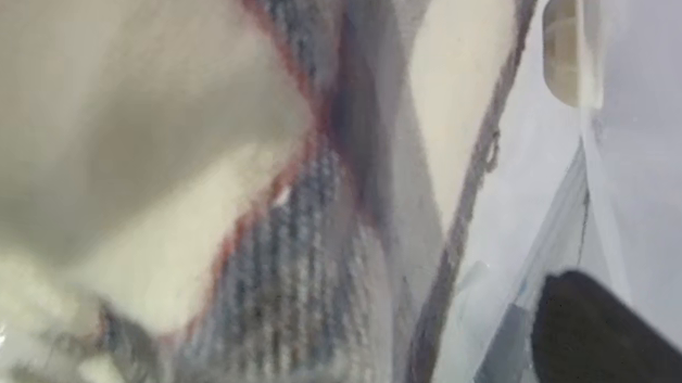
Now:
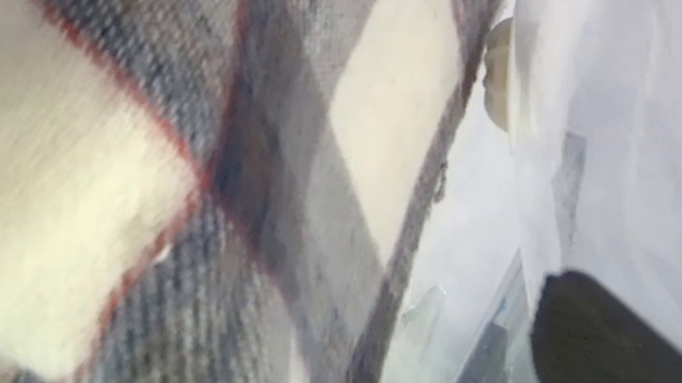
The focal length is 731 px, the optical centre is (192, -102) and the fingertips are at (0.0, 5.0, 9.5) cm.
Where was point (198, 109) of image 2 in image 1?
[316, 43]
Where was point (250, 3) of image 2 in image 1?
out of view
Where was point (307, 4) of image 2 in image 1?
out of view
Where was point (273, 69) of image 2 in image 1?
[369, 13]
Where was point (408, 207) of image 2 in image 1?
[465, 176]
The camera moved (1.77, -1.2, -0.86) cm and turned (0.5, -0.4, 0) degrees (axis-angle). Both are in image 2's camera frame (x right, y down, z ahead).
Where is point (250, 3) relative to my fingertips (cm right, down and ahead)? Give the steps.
Same point in image 1: out of view, so can't triangulate
Depth by eye: about 14.1 cm
Right of the camera = (x - centre x) * depth / focal length = (250 - 192) * 14.1 / 731 = 1.1 cm
Down from the camera = (y - centre y) * depth / focal length = (3 - (-102)) * 14.1 / 731 = 2.0 cm
From the fingertips = (right, down, depth) - fingertips = (1.1, 2.0, 14.1) - (0.0, 5.0, 9.5) = (1.1, -3.0, 4.6) cm
Between the fingers? no
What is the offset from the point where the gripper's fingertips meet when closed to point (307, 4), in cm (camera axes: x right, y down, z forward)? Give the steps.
Same point in image 1: out of view, so can't triangulate
Depth by eye: about 15.8 cm
Right of the camera = (x - centre x) * depth / focal length = (307 - 192) * 15.8 / 731 = 2.5 cm
Down from the camera = (y - centre y) * depth / focal length = (4 - (-102)) * 15.8 / 731 = 2.3 cm
From the fingertips = (right, down, depth) - fingertips = (2.5, 2.3, 15.8) - (0.0, 5.0, 9.5) = (2.5, -2.7, 6.3) cm
Between the fingers? no
